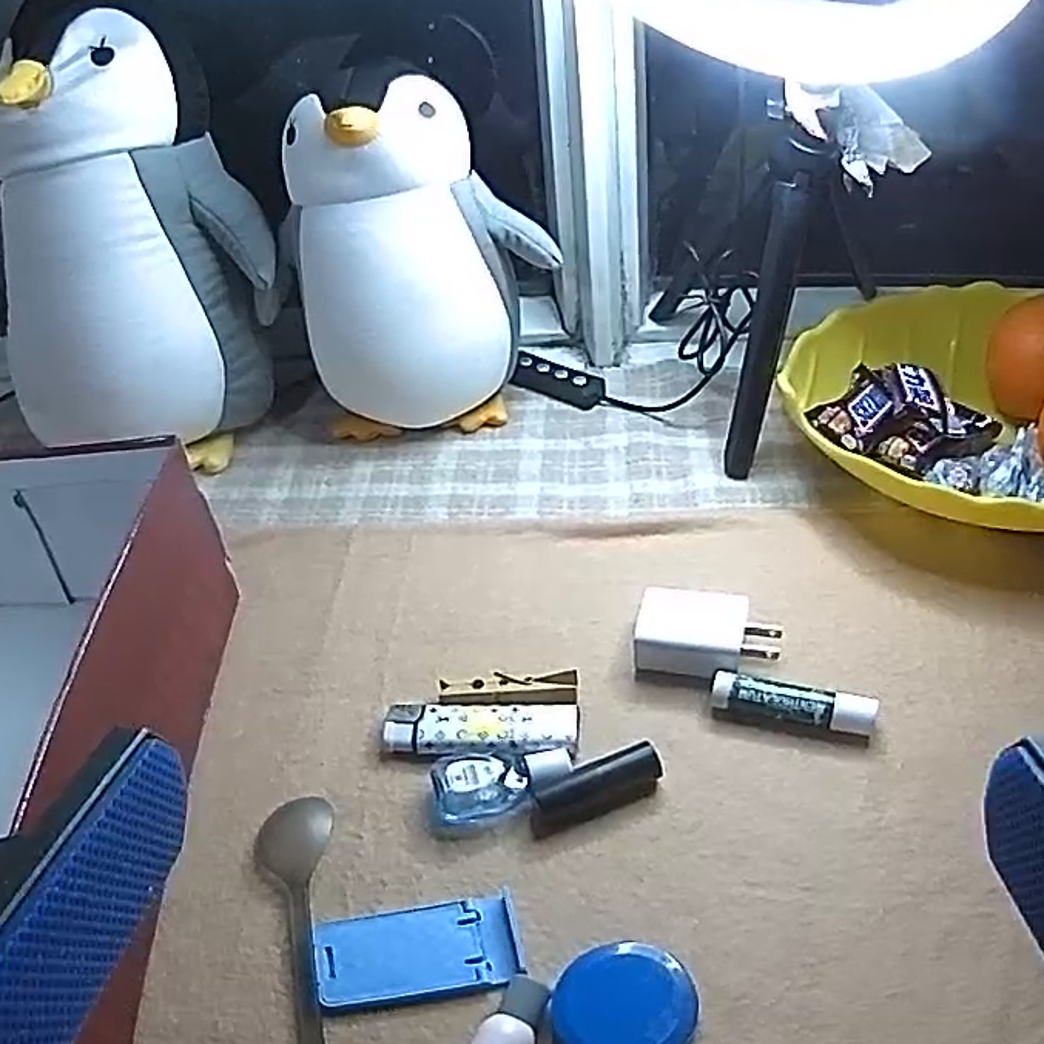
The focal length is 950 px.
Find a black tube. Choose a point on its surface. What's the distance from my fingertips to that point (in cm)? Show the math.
Where the fingertips would meet: pixel (588, 723), depth: about 12.9 cm
Black tube: pixel (597, 788), depth: about 35.8 cm
Forward = object depth - fingertip depth = 35.8 - 12.9 = 22.9 cm
Right of the fingertips: about 0.6 cm
Down from the fingertips: about 9.2 cm
Straight-line distance = sqrt(forward^2 + right^2 + down^2) = sqrt(22.9^2 + 0.6^2 + 9.2^2) = 24.7 cm
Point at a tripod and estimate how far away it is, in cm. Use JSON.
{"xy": [773, 292], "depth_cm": 49.3}
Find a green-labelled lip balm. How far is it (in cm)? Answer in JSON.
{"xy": [794, 703], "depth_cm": 38.2}
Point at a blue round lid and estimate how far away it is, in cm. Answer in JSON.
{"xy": [625, 1015], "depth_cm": 28.0}
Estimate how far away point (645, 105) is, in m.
0.540
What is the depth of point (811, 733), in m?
0.386
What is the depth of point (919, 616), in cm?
43.2
